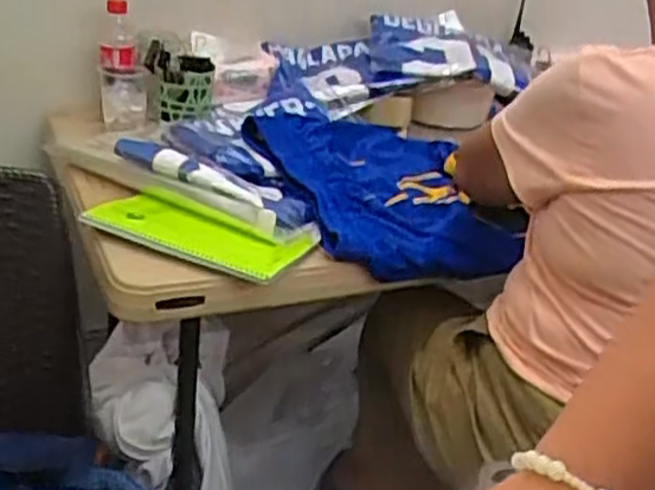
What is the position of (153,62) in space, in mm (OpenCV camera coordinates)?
(-265, -279, 1251)

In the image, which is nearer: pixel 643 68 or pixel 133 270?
pixel 643 68

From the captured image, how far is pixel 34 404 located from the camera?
38.85 inches

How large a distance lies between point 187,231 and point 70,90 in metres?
0.381

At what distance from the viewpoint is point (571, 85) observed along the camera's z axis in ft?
2.611

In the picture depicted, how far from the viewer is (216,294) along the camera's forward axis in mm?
903

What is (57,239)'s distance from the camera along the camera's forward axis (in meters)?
0.951

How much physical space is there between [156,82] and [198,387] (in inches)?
18.55

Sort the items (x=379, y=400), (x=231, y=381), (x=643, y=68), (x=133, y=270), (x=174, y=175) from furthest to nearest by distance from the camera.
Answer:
1. (x=231, y=381)
2. (x=379, y=400)
3. (x=174, y=175)
4. (x=133, y=270)
5. (x=643, y=68)

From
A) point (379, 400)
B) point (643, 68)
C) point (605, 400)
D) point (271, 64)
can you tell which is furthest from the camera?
point (271, 64)

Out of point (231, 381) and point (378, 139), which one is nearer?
point (378, 139)

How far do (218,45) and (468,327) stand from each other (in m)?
0.635

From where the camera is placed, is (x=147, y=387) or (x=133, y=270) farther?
(x=147, y=387)

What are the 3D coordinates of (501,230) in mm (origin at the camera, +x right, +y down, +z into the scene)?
(225, -19, 1061)

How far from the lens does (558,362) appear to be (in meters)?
0.831

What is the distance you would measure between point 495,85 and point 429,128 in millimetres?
133

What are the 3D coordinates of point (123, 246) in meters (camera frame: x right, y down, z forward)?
(-0.230, 0.002, 0.926)

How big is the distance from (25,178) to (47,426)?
0.310 metres

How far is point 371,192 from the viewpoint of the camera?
1040 millimetres

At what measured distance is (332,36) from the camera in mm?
1916

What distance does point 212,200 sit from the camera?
999mm

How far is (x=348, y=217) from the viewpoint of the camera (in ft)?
3.357

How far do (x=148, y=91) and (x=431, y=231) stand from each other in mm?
488
